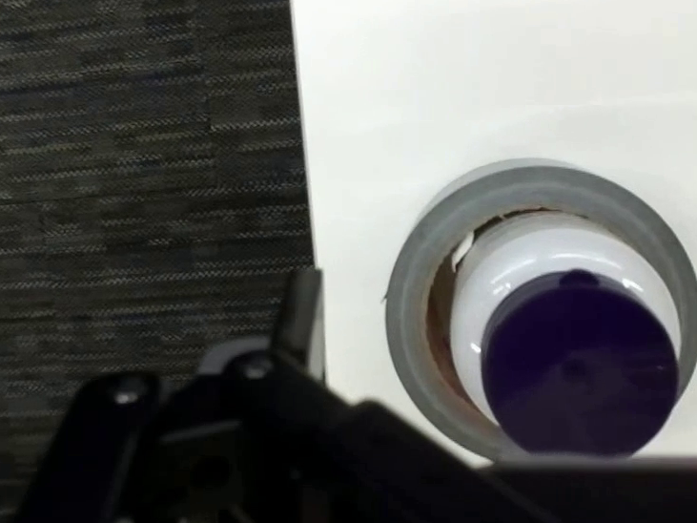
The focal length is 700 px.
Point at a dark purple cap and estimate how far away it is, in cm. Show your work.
Pixel: (581, 356)
Edges: (482, 362), (676, 362)
Span in the image = 676 - 482 = 194 px
Physical span: about 4.5 cm
Depth = focal length * physical span / span in the image = 700 * 4.5 / 194 = 16.2 cm
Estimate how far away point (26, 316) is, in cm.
113.2
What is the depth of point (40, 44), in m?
1.063
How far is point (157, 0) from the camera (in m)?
1.035
